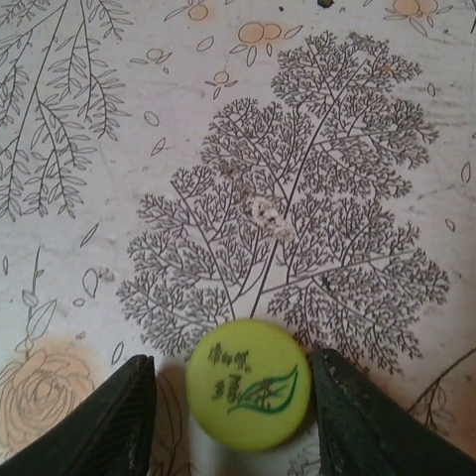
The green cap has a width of one inch.
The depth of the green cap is three inches.
